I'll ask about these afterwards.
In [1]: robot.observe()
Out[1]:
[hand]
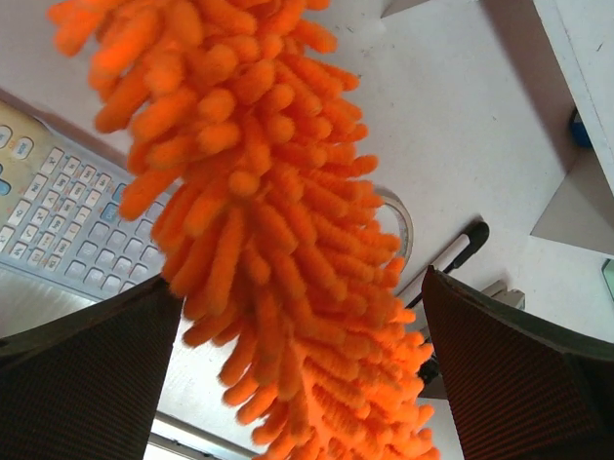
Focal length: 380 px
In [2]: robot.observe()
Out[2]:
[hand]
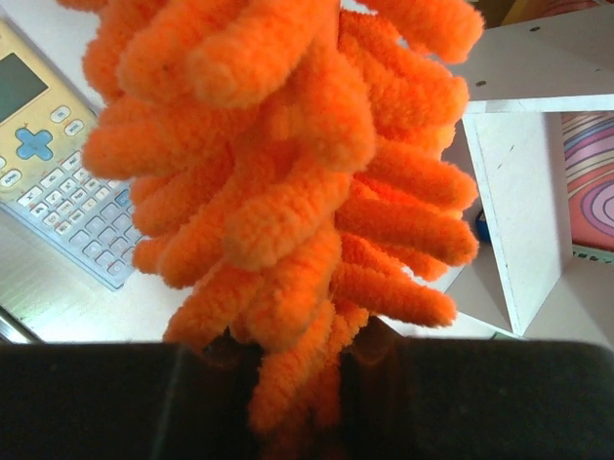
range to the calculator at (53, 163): 23.4 centimetres
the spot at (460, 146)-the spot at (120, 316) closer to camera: the spot at (120, 316)
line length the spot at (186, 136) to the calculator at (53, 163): 21.3 centimetres
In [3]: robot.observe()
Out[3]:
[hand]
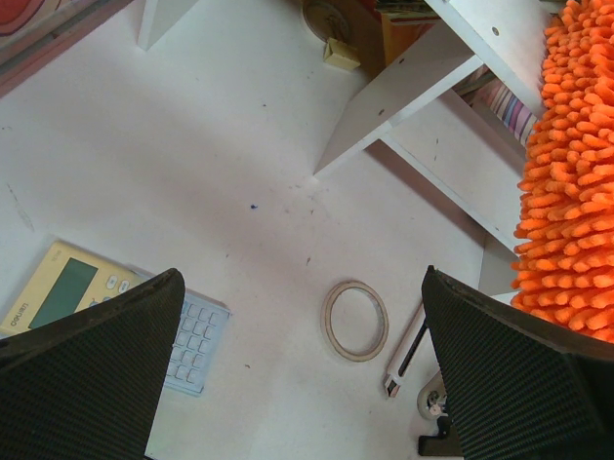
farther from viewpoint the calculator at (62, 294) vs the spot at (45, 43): the spot at (45, 43)
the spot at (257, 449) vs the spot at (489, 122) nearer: the spot at (257, 449)
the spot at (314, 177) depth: 48.8 centimetres
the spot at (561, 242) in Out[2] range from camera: 48.0 centimetres
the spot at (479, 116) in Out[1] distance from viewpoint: 37.5 centimetres
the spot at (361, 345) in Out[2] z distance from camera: 7.6 centimetres
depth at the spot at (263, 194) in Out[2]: 7.0 centimetres
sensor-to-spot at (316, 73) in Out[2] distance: 6.7 centimetres
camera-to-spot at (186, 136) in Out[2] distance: 7.0 centimetres
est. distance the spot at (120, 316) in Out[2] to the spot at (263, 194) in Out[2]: 27.1 centimetres
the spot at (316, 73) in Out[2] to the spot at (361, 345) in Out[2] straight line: 5.2 centimetres
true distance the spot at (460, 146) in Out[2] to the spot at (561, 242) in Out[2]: 17.6 centimetres
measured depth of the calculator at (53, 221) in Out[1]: 20.9 centimetres
